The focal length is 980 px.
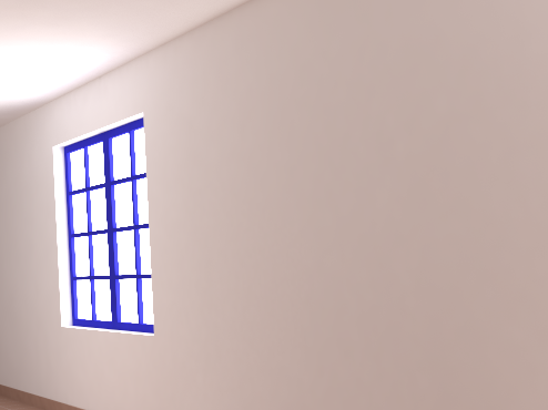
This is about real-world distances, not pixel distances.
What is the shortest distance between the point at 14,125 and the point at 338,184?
480 centimetres

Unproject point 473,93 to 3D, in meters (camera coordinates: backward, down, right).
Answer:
(-3.80, -0.41, 0.74)

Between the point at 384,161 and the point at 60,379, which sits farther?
the point at 60,379

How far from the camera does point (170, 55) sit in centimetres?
594

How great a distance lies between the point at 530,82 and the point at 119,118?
3.60 meters

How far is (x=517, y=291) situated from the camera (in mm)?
3620

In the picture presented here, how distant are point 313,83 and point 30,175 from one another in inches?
165

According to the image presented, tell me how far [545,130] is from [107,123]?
3.89 meters

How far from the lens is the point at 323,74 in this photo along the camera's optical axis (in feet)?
15.1

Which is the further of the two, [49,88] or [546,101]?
[49,88]

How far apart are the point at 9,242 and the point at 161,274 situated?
10.4ft

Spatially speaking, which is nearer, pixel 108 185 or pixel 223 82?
pixel 223 82

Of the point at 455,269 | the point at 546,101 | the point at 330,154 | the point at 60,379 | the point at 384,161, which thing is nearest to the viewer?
the point at 546,101

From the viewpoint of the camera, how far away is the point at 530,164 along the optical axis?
3.57m

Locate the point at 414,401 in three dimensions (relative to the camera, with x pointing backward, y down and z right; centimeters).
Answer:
(-410, 81, 58)

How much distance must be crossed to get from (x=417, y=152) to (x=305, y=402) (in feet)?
4.68

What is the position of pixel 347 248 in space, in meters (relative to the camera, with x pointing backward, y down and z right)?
(-4.47, 0.20, 0.33)

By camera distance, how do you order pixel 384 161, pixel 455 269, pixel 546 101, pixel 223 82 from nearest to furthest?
pixel 546 101
pixel 455 269
pixel 384 161
pixel 223 82

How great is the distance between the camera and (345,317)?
449 cm

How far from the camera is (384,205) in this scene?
4.25 m

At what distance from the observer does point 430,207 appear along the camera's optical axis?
400 centimetres

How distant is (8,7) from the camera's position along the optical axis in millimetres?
4923

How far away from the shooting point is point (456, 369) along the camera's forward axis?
3884 mm
